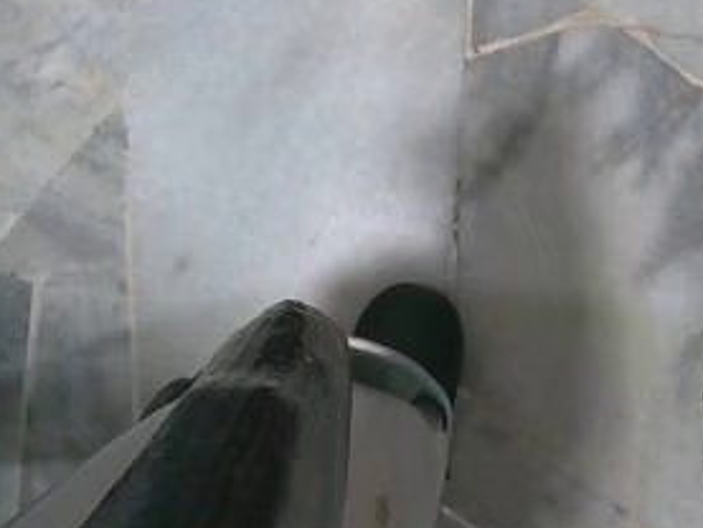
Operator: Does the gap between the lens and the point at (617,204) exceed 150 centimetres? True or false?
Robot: False
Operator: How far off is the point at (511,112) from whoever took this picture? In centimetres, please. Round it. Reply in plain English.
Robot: In this image, the depth of the point at (511,112) is roughly 63 centimetres.
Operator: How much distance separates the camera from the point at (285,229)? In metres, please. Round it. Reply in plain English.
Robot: Relative to the camera, the point at (285,229) sits at a depth of 0.65 metres.
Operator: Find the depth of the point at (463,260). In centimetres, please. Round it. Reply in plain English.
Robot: Along the camera's viewing axis, the point at (463,260) is 64 centimetres out.
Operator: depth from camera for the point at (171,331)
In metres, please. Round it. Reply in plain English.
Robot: The distance from the camera to the point at (171,331) is 0.66 metres.
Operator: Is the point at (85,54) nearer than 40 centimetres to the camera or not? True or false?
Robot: False
